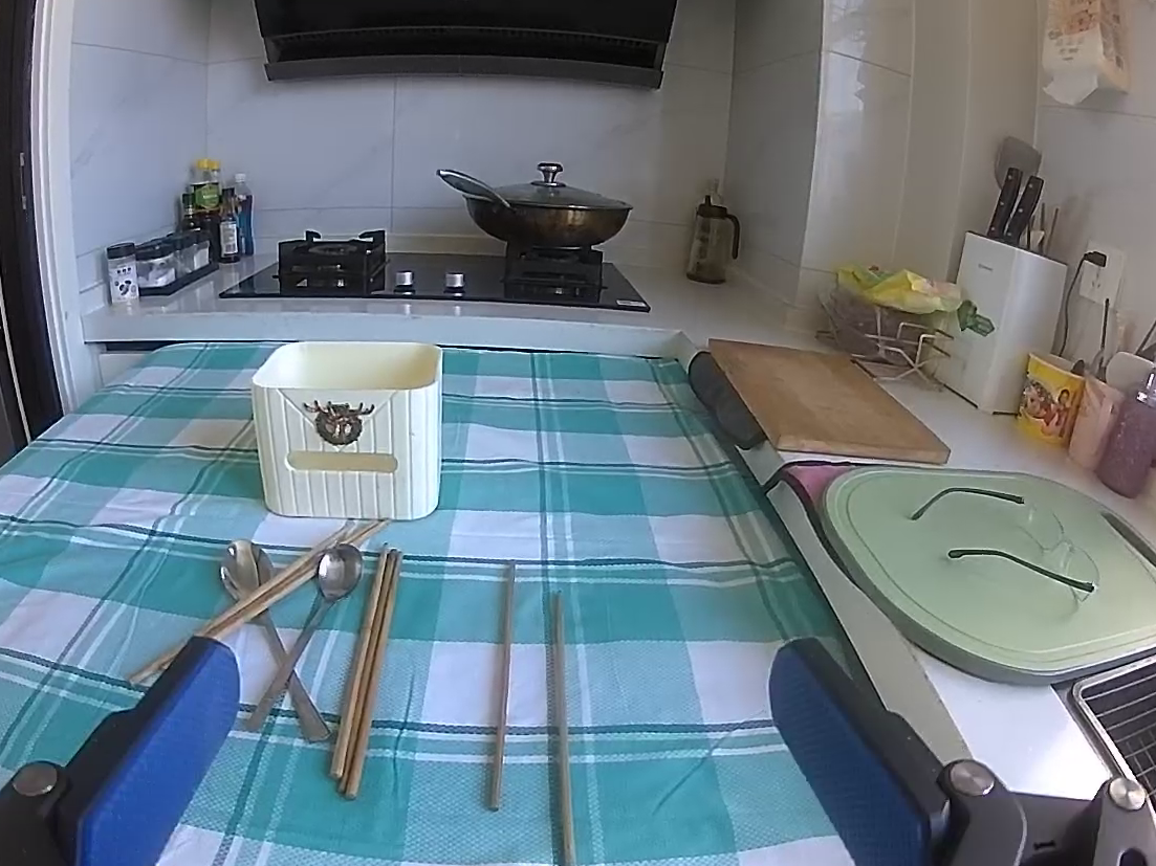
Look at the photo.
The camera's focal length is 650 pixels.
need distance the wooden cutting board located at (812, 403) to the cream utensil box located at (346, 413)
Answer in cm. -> The estimated distance from the cream utensil box located at (346, 413) to the wooden cutting board located at (812, 403) is 48.9 cm.
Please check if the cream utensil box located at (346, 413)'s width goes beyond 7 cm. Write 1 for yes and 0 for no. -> 1
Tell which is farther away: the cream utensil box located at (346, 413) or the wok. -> Comparing how far the cream utensil box located at (346, 413) and the wok are from the camera, the farther is the wok.
